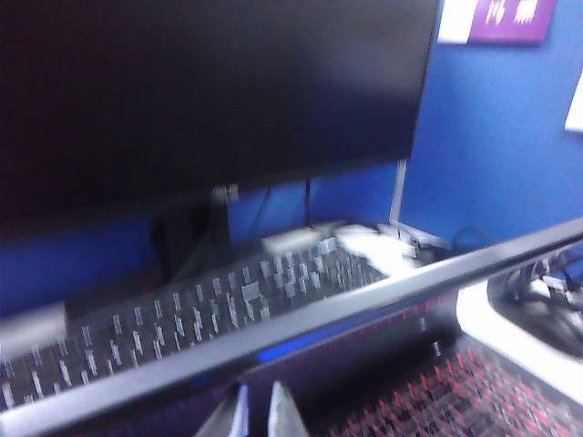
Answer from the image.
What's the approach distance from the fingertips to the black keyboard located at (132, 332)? about 20.7 centimeters
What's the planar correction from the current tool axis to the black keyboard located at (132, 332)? 14.0 centimeters to the left, 18.6 centimeters down
